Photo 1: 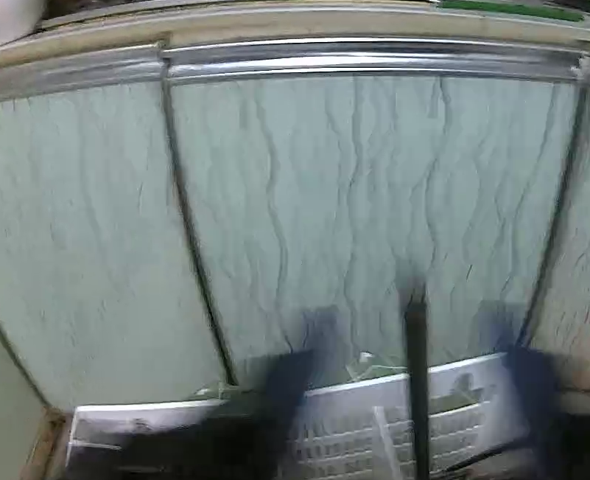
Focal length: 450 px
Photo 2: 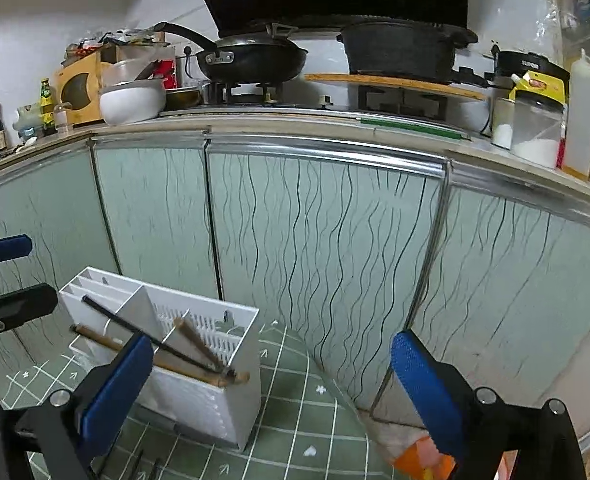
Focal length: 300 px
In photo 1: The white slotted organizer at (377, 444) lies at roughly 9.2 inches from the camera.
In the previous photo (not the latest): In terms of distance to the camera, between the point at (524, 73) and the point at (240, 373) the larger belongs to the point at (240, 373).
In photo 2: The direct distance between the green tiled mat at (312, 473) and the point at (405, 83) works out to 26.6 inches.
